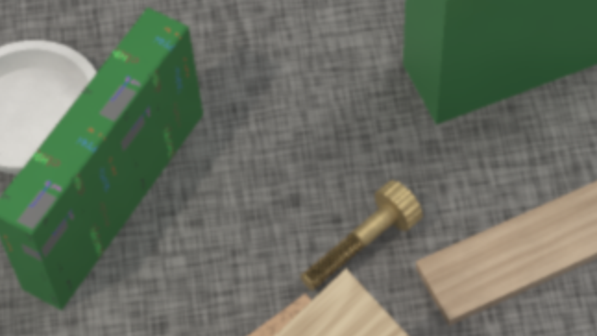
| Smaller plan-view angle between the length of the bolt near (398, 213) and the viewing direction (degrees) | 51 |
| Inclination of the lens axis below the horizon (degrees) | 59 |
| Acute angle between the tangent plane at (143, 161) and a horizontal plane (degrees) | 90 |
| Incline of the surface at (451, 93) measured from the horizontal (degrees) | 90 |
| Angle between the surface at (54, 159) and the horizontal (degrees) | 0 |
